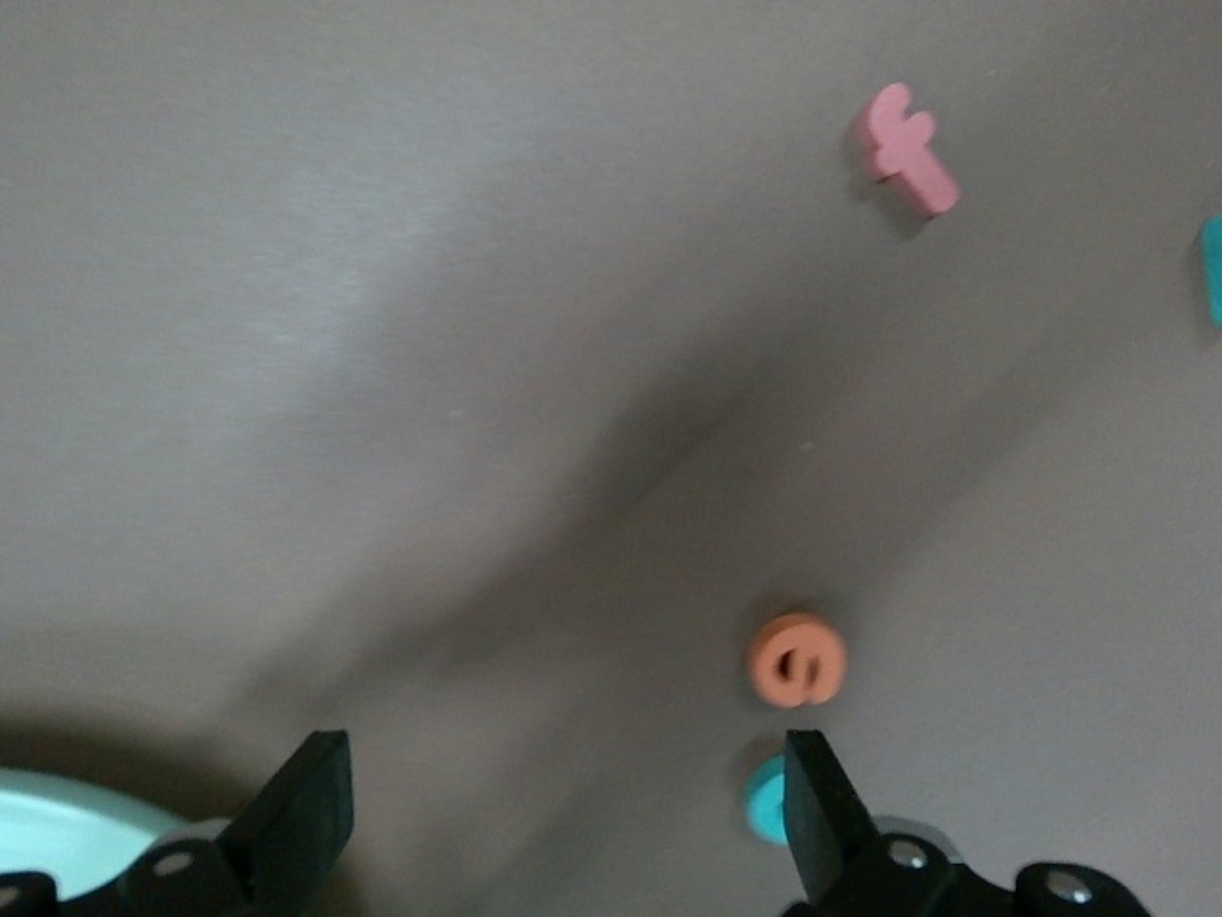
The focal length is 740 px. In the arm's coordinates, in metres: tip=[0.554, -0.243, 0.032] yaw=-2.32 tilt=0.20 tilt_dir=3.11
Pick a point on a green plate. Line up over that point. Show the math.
Green plate: at (67, 824)
Spot straight below the gripper: (560, 665)
Error right in the image ~ -0.118 m
Error up in the image ~ -0.021 m
Image right, in the arm's axes = (cos(yaw), sin(yaw)) = (cos(-2.32), sin(-2.32)) = (-0.681, -0.732)
Image up, in the arm's axes = (-sin(yaw), cos(yaw)) = (0.732, -0.681)
Move = error right * image right + error up * image up = -0.118 * (-0.681, -0.732) + (-0.021) * (0.732, -0.681) = (0.065, 0.101) m
New position = tip + move = (0.554, -0.243) + (0.065, 0.101) = (0.619, -0.142) m
Length of the move = sqrt(0.065**2 + 0.101**2) = 0.120 m
Lined up before moving (within 0.02 m)? 0.120 >= 0.02, so no
